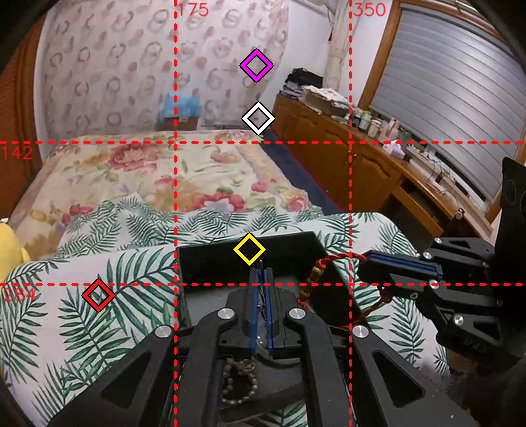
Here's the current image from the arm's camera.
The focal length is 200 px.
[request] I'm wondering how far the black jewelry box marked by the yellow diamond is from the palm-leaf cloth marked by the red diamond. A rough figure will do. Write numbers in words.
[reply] one hundred fifty-seven millimetres
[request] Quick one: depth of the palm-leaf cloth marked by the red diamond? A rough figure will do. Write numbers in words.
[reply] one hundred thirty-six millimetres
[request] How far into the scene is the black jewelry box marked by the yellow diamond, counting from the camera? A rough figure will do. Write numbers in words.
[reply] one hundred sixty-seven millimetres
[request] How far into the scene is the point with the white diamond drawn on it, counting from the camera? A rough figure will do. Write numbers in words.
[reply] one thousand nine hundred sixty-seven millimetres
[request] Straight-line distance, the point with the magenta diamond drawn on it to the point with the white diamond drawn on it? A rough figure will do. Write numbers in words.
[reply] six hundred four millimetres
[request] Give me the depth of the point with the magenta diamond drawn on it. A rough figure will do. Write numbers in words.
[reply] one thousand four hundred eighty-three millimetres
